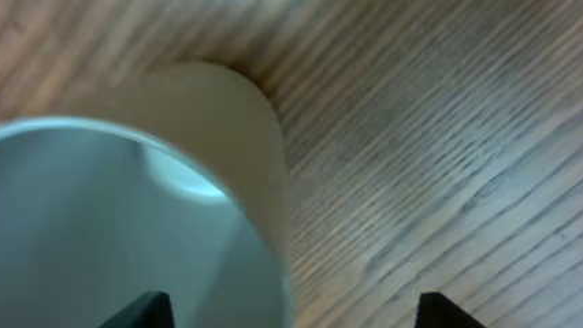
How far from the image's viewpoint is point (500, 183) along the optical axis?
165mm

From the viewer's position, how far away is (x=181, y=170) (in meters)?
0.17

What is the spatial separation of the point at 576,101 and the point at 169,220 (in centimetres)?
14.9

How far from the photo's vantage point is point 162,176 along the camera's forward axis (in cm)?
17.2

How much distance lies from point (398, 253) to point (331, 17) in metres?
0.10

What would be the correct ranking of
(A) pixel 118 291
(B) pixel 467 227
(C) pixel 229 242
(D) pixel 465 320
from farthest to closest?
1. (B) pixel 467 227
2. (C) pixel 229 242
3. (A) pixel 118 291
4. (D) pixel 465 320

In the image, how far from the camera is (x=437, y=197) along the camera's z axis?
0.17m

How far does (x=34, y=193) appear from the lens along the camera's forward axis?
0.363 ft

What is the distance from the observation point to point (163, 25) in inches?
5.79

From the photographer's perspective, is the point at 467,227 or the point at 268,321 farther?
the point at 467,227

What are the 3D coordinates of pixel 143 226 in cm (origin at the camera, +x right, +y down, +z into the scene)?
(-5.2, 2.2, 15.5)

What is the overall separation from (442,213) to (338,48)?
0.08m

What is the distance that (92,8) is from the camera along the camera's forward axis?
146 mm

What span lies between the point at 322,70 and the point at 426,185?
0.06 meters

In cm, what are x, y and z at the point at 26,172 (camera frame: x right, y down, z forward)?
(-6.3, 0.2, 10.5)

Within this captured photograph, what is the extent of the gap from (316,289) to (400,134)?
0.258 feet

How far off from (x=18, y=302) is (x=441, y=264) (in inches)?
5.88

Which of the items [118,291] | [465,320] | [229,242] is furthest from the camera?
[229,242]

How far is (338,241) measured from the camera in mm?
182

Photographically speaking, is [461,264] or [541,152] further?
[461,264]

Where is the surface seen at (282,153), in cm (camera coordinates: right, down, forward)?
(-0.3, -0.4, 15.7)

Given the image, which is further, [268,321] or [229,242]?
[229,242]

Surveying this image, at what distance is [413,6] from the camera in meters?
0.14
